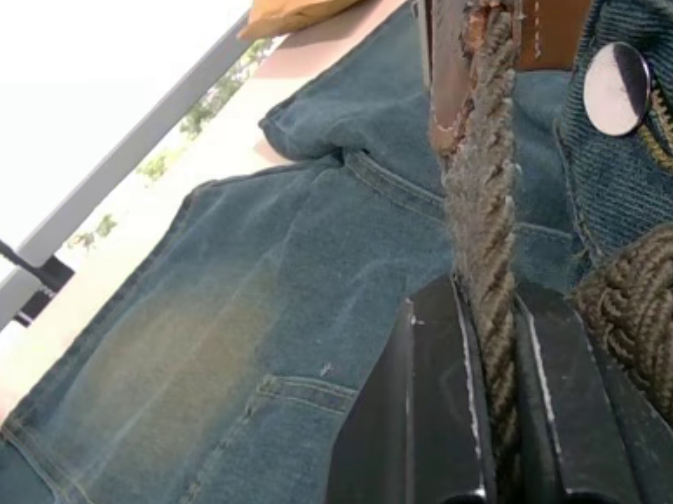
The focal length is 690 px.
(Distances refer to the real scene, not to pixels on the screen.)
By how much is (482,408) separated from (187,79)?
2.325 ft

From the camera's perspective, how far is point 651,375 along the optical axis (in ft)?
0.251

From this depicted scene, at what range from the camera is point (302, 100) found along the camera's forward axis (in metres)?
0.440

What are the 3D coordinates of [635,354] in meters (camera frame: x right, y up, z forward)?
(0.036, -0.012, 0.079)

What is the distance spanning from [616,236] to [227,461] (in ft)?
0.573

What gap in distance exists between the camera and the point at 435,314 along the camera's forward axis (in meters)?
0.076

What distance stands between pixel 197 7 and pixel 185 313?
1.551ft

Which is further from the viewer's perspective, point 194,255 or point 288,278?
point 194,255

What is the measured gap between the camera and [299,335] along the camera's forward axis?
0.890 ft

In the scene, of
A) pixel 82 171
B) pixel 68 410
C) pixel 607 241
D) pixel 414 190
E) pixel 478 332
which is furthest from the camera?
pixel 82 171

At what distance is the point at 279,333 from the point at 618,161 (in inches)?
7.38

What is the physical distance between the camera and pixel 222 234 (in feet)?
1.275

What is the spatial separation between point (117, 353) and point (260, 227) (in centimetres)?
10.2

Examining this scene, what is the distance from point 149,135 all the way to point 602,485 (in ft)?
2.299

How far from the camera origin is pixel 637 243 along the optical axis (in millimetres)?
90

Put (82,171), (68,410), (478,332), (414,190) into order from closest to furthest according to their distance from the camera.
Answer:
(478,332), (414,190), (68,410), (82,171)

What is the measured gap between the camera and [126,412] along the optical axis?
325 mm

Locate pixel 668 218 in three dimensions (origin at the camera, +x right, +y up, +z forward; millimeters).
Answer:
(53, 5, 104)

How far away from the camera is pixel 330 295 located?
0.901 feet

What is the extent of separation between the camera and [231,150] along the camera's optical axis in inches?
19.73

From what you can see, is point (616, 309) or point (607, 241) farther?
point (607, 241)

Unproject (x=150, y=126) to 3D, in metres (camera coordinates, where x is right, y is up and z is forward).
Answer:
(-0.184, 0.126, 0.712)

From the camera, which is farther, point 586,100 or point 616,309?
point 586,100
